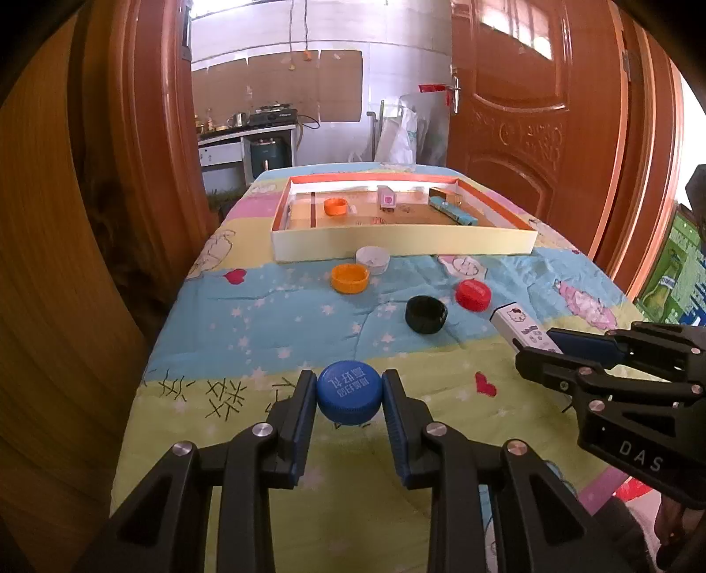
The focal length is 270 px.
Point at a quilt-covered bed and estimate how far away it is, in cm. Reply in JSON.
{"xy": [265, 317], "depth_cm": 19.0}
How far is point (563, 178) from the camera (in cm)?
49.7
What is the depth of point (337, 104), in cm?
169.2
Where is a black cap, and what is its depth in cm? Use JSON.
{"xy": [426, 313], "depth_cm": 18.9}
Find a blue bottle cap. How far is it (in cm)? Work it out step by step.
Position in the image: (349, 392)
Opposite edges: (348, 360), (351, 426)
Apparent span = sqrt((351 - 348)^2 + (426 - 360)^2) = 66 px
True span ≈ 2.9 cm
Depth = focal length * true span / apparent span = 270 * 2.9 / 66 = 11.9 cm
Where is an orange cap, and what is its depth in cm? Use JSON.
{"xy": [349, 277], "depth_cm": 22.1}
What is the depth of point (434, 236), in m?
0.250
